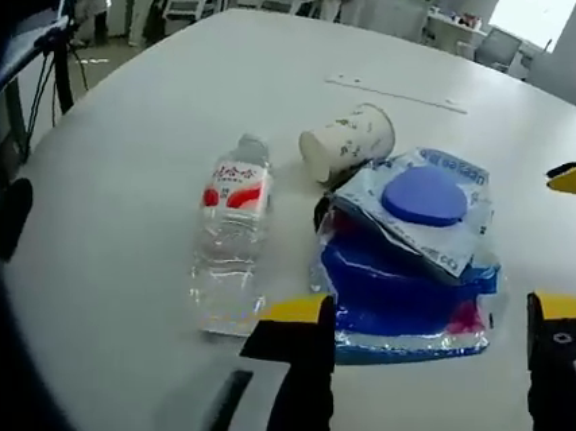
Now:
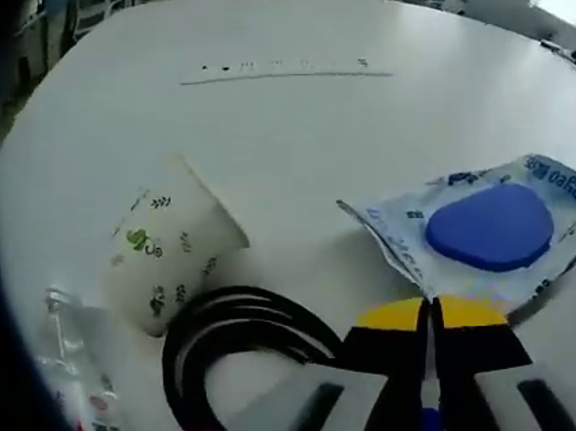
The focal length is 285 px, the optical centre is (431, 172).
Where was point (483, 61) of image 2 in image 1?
[531, 117]
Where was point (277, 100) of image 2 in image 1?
[393, 109]
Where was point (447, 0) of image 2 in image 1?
[512, 65]
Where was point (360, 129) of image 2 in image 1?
[444, 137]
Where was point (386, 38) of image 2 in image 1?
[461, 89]
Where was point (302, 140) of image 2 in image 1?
[411, 133]
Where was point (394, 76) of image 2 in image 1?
[466, 114]
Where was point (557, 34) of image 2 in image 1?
out of view
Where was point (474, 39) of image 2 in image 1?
[527, 101]
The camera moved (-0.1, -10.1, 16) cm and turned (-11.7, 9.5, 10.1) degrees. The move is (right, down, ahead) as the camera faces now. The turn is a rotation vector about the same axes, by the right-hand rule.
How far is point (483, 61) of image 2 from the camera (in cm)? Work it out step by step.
Same point in image 1: (531, 117)
Lens distortion: too large to triangulate
Depth by eye ≈ 59.1 cm
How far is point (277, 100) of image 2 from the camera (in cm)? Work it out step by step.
Same point in image 1: (393, 109)
Lens distortion: too large to triangulate
Depth by eye ≈ 26.2 cm
